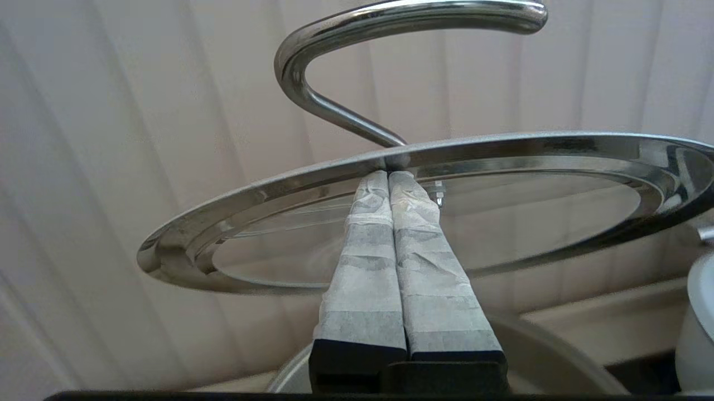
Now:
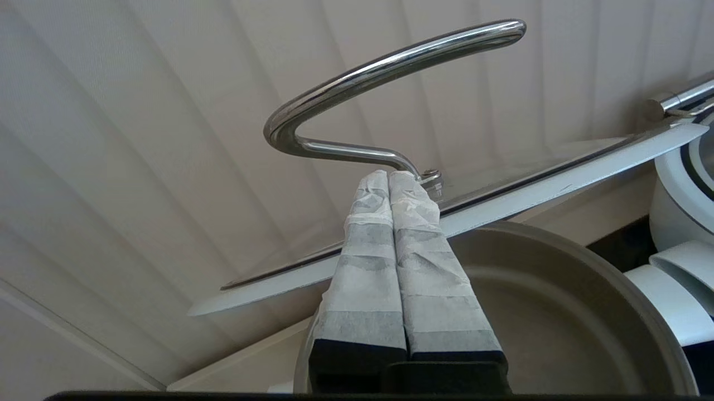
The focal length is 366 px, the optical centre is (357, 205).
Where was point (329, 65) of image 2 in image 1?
[365, 111]
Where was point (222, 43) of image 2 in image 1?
[268, 65]
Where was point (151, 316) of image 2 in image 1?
[113, 323]
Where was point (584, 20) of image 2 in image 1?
[625, 130]
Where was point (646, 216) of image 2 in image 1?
[671, 349]
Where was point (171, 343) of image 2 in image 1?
[124, 359]
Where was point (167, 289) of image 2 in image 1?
[139, 297]
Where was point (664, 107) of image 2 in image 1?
[701, 234]
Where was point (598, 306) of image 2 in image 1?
out of view
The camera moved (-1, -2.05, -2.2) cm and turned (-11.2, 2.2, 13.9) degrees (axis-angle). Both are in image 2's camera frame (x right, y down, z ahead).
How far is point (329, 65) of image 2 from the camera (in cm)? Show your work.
Same point in image 1: (365, 111)
Lens distortion: small
Without the rotation = (365, 111) rotated by (11.2, -2.2, -13.9) degrees = (317, 33)
Shift in y = 33 - 65 = -32 px
Pixels from centre = 33 - 205 = -172 px
Depth = (focal length * move down - pixels from centre * move ahead) / shift = (366 * (-2.05) - (-172) * (-2.2)) / (-32) = (-750.3 - 378.4) / (-32) = -1128.7 / (-32) = 35.3 cm
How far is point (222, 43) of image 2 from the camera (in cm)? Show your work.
Same point in image 1: (268, 65)
Lens distortion: small
Without the rotation = (268, 65) rotated by (11.2, -2.2, -13.9) degrees = (200, 5)
Shift in y = 5 - 43 = -38 px
Pixels from centre = 5 - 205 = -200 px
Depth = (focal length * move down - pixels from centre * move ahead) / shift = (366 * (-2.05) - (-200) * (-2.2)) / (-38) = (-750.3 - 440) / (-38) = -1190.3 / (-38) = 31.3 cm
